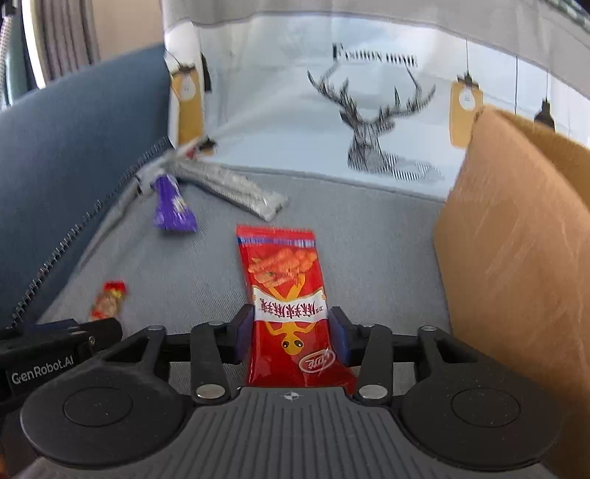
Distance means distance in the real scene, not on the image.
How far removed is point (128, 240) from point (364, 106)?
1.120ft

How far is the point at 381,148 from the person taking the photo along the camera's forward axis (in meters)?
0.346

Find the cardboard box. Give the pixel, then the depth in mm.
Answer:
(516, 258), 105 mm

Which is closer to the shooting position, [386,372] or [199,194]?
[386,372]

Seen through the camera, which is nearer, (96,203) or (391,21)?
(96,203)

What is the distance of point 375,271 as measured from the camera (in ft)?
0.685

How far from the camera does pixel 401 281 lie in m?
0.202

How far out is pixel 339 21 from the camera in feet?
1.005

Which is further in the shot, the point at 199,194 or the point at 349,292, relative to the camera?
the point at 199,194

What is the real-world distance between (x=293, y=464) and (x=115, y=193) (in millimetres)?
302

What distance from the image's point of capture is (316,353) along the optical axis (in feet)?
0.422

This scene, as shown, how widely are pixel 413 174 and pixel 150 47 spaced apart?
1.396 feet

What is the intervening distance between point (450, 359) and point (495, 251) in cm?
9.2

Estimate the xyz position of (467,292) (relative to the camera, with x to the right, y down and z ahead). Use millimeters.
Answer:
(118, 31, 156)

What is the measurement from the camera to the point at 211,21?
322 millimetres

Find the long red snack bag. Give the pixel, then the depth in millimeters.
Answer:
(285, 294), 151 millimeters

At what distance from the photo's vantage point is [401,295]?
0.193 m

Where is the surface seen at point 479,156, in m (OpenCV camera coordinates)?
(0.129, -0.061, 0.150)

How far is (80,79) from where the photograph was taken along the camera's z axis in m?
0.193
